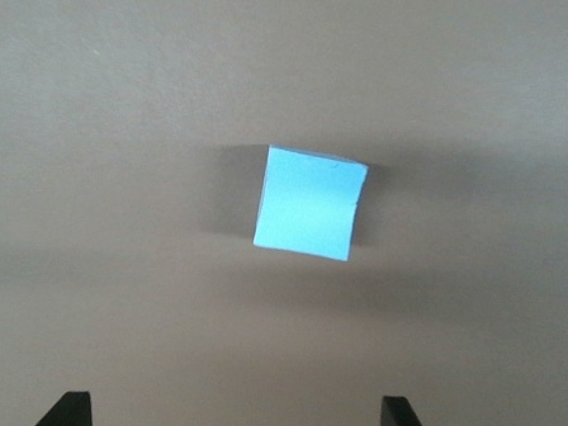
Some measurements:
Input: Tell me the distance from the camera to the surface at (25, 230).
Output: 0.344 metres
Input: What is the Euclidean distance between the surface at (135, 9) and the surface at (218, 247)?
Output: 0.168 metres
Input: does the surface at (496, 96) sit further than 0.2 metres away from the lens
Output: Yes
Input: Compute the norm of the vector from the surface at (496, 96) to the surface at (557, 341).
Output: 0.186 metres
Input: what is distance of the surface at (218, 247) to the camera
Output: 0.350 metres
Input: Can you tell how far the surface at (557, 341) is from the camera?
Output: 0.366 metres
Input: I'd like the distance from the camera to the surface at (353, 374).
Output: 0.368 metres
